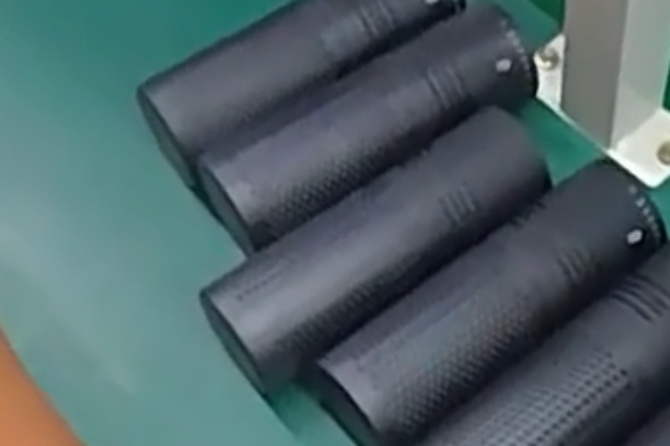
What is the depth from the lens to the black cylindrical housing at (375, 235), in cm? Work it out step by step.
Opposite edges: (228, 354), (526, 130)
Real size across the line of sight ≈ 17.1 cm
Size in pixels = sqrt((526 - 228)^2 + (354 - 130)^2) = 373 px
Focal length ≈ 1310 px
Distance from the camera = focal length * real size / size in pixels = 1310 * 17.1 / 373 = 60.1 cm
